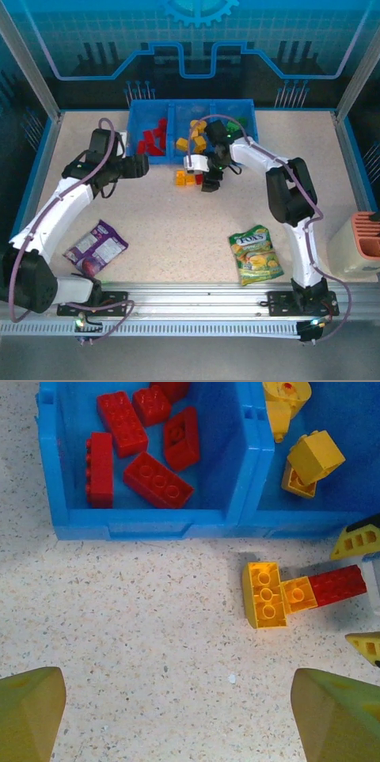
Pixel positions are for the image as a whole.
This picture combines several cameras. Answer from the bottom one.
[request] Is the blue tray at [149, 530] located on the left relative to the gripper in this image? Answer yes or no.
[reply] yes
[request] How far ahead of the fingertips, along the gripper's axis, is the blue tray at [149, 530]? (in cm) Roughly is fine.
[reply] 18
